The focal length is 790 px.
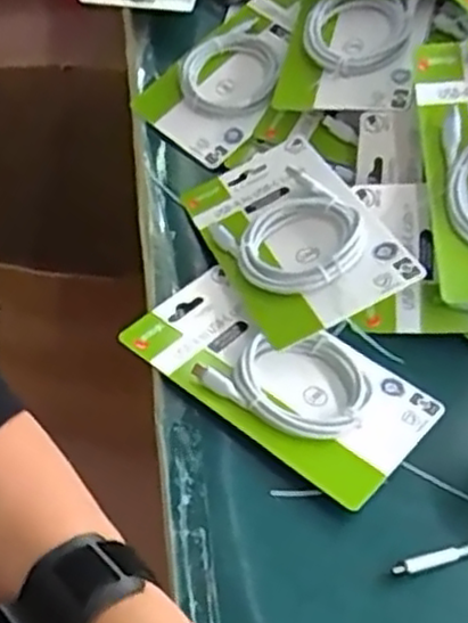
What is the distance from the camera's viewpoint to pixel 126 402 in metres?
0.948

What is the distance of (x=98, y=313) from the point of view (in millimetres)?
954

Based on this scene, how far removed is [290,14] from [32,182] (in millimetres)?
737

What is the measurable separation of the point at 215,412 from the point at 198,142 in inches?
10.11

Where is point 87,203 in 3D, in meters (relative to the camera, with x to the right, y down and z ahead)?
(-0.237, -0.171, 1.277)

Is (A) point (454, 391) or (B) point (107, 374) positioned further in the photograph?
(B) point (107, 374)

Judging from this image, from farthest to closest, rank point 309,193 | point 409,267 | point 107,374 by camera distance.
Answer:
point 107,374 → point 309,193 → point 409,267

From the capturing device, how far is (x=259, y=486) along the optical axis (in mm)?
434

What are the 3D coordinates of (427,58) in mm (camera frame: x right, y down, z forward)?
(129, -167, 556)

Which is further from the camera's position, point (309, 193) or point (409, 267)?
point (309, 193)

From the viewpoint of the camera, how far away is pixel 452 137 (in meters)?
0.522

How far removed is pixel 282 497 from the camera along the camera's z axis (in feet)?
1.412

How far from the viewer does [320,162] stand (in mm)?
567

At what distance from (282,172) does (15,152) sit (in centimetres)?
83.8

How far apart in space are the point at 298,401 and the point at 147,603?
19.8 centimetres

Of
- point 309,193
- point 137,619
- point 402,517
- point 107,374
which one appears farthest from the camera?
point 107,374

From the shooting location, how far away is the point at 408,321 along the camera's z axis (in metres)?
0.525

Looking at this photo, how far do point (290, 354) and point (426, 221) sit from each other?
0.129m

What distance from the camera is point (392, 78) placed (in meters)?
0.585

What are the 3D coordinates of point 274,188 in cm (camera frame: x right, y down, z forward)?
(2.8, -8.5, 56.6)

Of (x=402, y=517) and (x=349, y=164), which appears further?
(x=349, y=164)

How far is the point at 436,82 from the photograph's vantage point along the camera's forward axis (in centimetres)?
54.9

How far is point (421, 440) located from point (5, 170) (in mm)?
1021
